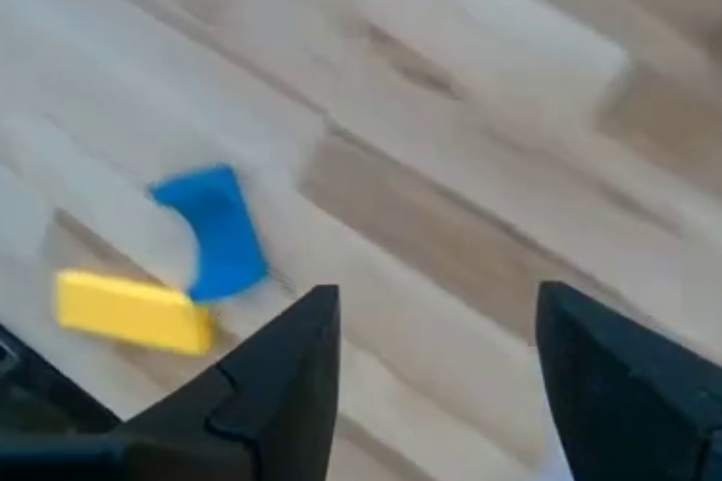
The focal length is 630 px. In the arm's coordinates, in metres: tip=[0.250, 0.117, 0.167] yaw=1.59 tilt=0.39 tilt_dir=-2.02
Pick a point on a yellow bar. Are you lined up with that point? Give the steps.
Yellow bar: pixel (135, 312)
Where the gripper would land: (548, 172)
Error right in the picture ≈ -0.210 m
Error up in the picture ≈ -0.082 m
Picture right, in the arm's axes = (cos(yaw), sin(yaw)) = (cos(1.59), sin(1.59)) = (-0.019, 1.000)
Picture up, in the arm's axes = (-sin(yaw), cos(yaw)) = (-1.000, -0.019)
Move = error right * picture right + error up * picture up = -0.210 * (-0.019, 1.000) + (-0.082) * (-1.000, -0.019) = (0.086, -0.208) m
Target = tip + move = (0.250, 0.117) + (0.086, -0.208) = (0.336, -0.091) m
Distance to move = sqrt(0.086^2 + (-0.208)^2) = 0.225 m
Lined up (within 0.02 m)? 0.225 >= 0.02, so no
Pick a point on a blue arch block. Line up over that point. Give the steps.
Blue arch block: pixel (208, 231)
Where the gripper would land: (548, 172)
Error right in the picture ≈ -0.162 m
Error up in the picture ≈ -0.034 m
Picture right, in the arm's axes = (cos(yaw), sin(yaw)) = (cos(1.59), sin(1.59)) = (-0.019, 1.000)
Picture up, in the arm's axes = (-sin(yaw), cos(yaw)) = (-1.000, -0.019)
Move = error right * picture right + error up * picture up = -0.162 * (-0.019, 1.000) + (-0.034) * (-1.000, -0.019) = (0.037, -0.161) m
Target = tip + move = (0.250, 0.117) + (0.037, -0.161) = (0.287, -0.044) m
Distance to move = sqrt(0.037^2 + (-0.161)^2) = 0.165 m
Lined up already (within 0.02 m)? 0.165 >= 0.02, so no
